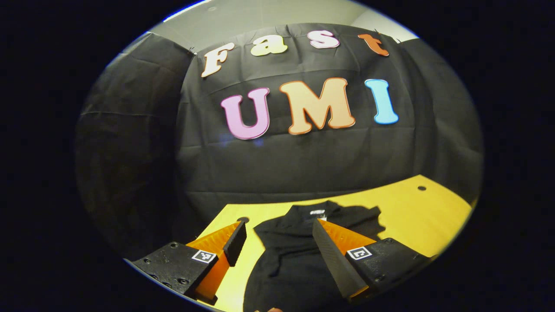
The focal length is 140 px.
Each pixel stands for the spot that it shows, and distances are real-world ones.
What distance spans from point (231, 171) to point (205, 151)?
0.734ft

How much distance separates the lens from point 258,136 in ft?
2.224

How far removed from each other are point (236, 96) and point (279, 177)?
0.551 m

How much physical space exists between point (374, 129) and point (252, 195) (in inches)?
29.69

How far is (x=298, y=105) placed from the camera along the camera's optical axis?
588 millimetres

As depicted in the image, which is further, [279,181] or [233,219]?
[279,181]

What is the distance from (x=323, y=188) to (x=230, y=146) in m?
0.554

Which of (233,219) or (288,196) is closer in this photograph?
(233,219)

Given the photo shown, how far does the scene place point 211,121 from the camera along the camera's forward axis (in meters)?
0.725

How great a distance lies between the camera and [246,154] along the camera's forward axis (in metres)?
0.706

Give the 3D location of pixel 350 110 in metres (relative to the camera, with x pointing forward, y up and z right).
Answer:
(0.529, 0.245, 0.338)

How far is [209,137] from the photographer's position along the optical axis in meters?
0.744

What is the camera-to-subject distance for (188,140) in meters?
0.758

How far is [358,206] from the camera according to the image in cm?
41.6

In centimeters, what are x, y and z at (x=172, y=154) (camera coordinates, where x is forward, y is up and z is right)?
(69.3, 2.4, -66.9)

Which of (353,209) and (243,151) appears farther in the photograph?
(243,151)

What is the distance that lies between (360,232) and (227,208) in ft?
1.776

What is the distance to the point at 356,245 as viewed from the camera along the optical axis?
7.2 centimetres

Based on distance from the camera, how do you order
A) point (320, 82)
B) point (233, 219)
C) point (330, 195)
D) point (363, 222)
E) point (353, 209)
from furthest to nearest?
point (330, 195), point (320, 82), point (233, 219), point (353, 209), point (363, 222)

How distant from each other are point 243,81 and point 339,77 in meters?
0.507

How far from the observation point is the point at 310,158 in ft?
2.071

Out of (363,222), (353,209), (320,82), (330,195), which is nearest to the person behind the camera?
(363,222)

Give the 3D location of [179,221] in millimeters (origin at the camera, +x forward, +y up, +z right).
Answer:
(603, -454, -613)
